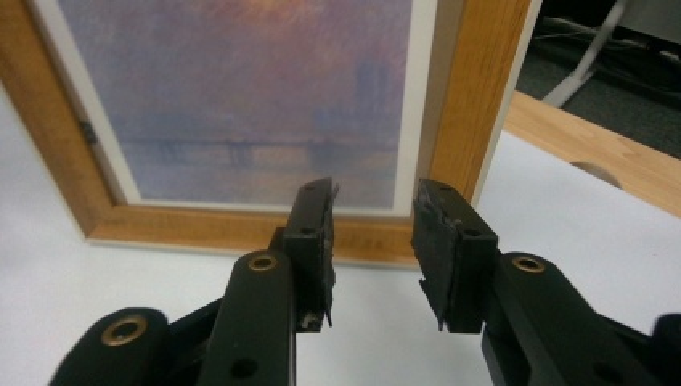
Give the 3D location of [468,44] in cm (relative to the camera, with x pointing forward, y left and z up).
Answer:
(14.8, -5.4, 6.3)

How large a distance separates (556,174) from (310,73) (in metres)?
0.230

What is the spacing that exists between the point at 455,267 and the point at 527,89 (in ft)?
5.154

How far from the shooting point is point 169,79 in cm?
17.3

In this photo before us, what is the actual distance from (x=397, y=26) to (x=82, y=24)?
0.471ft

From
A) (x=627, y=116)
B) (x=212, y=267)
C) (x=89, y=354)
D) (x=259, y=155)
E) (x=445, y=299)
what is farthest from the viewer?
(x=627, y=116)

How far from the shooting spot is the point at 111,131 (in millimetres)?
193

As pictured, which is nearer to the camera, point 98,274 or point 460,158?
point 460,158

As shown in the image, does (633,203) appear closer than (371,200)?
No

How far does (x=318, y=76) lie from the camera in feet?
0.546

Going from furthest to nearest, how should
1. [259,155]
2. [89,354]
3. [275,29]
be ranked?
[259,155] → [275,29] → [89,354]

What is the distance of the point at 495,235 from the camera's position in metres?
0.074

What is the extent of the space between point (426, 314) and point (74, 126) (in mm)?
228

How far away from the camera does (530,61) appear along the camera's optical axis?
152.9cm

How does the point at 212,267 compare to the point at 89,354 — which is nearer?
the point at 89,354

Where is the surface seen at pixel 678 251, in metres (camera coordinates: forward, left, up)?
(0.241, -0.235, -0.041)

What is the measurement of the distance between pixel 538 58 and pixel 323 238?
5.984 feet

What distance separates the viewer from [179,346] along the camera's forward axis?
61 millimetres

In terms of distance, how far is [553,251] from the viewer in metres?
0.239

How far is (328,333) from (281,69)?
14.7 cm

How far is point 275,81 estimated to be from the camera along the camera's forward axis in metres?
0.169

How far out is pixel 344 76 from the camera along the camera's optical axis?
16.5 cm

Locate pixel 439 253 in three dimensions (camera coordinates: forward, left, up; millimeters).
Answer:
(84, -24, -15)
